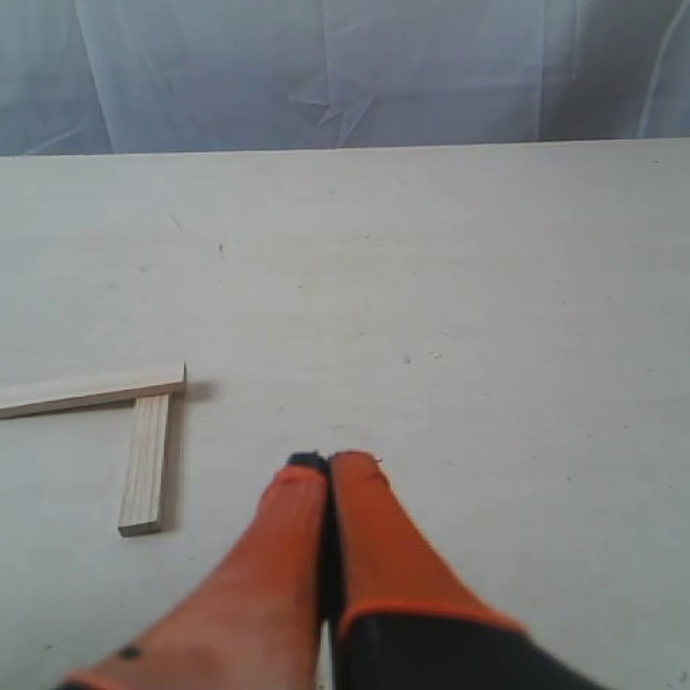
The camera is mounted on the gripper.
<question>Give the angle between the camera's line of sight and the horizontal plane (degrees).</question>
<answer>39°</answer>
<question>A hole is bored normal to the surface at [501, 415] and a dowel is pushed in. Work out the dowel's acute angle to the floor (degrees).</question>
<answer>90°</answer>
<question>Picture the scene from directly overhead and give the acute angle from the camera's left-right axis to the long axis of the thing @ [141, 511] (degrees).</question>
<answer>82°</answer>
